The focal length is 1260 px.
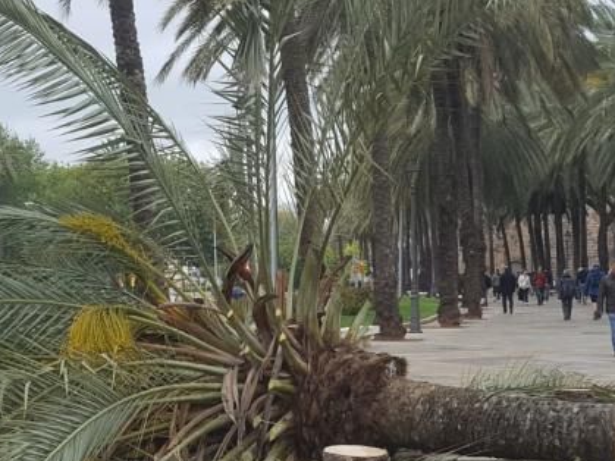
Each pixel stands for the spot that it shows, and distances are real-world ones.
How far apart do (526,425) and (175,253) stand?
2.96m

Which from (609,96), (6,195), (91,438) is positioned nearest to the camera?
(91,438)

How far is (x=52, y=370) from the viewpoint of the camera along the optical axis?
7.34m

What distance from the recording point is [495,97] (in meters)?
34.3

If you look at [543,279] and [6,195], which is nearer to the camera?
[543,279]

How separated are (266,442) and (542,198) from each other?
53.4m

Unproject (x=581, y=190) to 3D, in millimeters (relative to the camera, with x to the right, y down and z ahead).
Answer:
(11363, -1654, 53934)

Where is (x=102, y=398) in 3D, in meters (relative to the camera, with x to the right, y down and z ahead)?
(-1.16, 0.96, 7.05)

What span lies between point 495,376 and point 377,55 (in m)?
3.02

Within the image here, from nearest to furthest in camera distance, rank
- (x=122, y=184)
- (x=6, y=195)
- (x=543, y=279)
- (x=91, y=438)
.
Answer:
(x=91, y=438), (x=122, y=184), (x=543, y=279), (x=6, y=195)

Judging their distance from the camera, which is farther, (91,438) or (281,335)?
(281,335)

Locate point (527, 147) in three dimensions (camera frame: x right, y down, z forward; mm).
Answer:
(7277, -2742, 42965)

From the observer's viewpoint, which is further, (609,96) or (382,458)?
(609,96)

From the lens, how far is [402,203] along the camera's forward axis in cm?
4301

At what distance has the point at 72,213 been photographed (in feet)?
30.0

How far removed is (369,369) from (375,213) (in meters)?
17.9

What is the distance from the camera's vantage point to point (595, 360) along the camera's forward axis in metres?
19.0

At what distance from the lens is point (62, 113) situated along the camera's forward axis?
348 inches

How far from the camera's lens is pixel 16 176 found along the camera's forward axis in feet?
206

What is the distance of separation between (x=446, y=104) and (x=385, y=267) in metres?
7.63

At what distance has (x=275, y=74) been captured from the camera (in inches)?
365

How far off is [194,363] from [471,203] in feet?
80.2

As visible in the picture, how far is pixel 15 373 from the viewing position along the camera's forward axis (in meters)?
7.32
